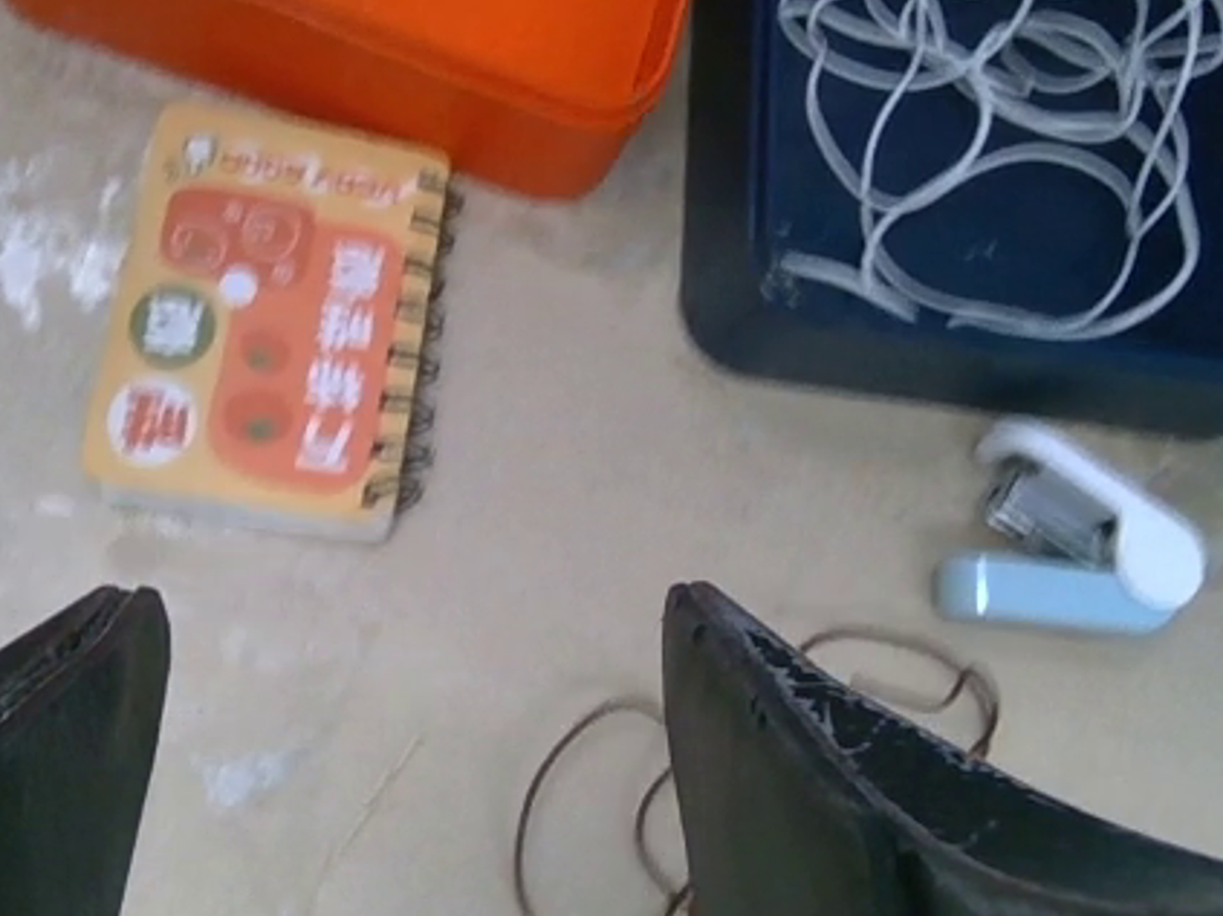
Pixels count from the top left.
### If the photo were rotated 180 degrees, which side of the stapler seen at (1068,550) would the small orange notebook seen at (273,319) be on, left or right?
Right.

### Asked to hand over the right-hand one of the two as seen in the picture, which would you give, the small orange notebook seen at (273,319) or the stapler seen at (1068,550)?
The stapler.

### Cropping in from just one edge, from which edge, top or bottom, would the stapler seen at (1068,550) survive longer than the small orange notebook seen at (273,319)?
Top.

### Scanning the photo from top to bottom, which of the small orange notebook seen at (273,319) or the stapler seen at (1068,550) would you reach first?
The small orange notebook.

